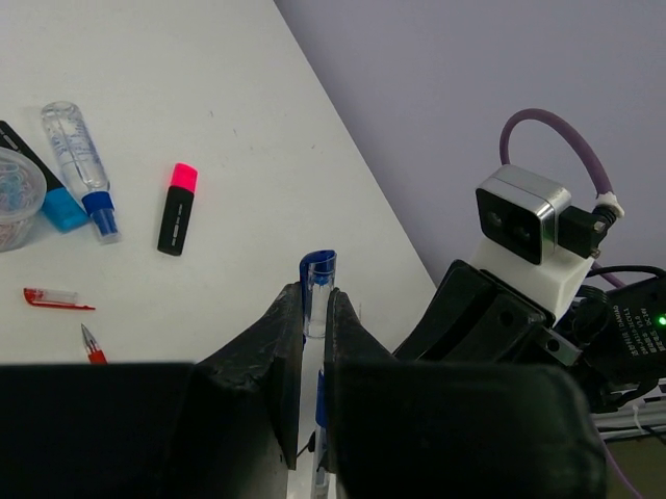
Query: Which sits further from the lens, point [124, 355] or point [332, 215]?
Result: Point [332, 215]
Query: Which is the far one, point [235, 17] or point [194, 147]?
Result: Point [235, 17]
Query: From the camera's point of view, is point [248, 132] more than 0.3 m away? (yes/no)
Result: Yes
Query: How far do you reckon point [248, 132] is from point [194, 147] in m?
Result: 0.100 m
Query: For the log: distance between point [350, 152] and point [235, 17] in m?
Result: 0.285 m
Query: Distance of point [350, 152] from the lens in m?
Result: 0.727 m
Query: What's the depth to point [603, 293] in m?
Result: 0.250 m
